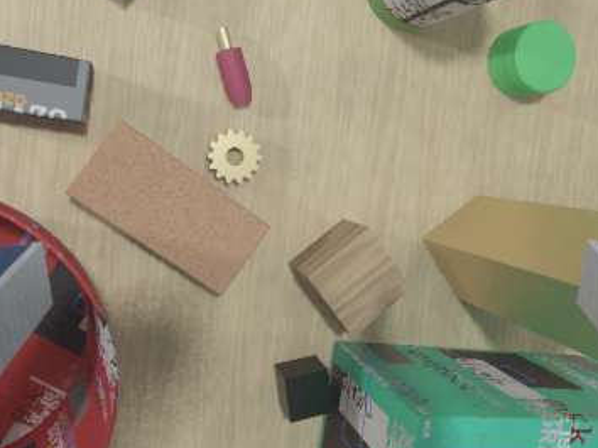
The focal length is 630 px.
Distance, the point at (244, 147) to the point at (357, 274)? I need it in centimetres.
7.8cm
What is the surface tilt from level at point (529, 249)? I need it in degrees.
90 degrees
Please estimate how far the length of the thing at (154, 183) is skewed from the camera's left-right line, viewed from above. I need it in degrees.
36 degrees
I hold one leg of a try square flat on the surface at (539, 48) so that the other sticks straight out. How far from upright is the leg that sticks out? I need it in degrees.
0 degrees
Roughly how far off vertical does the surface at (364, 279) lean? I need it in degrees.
90 degrees
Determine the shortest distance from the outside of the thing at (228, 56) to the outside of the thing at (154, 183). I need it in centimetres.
3.6cm
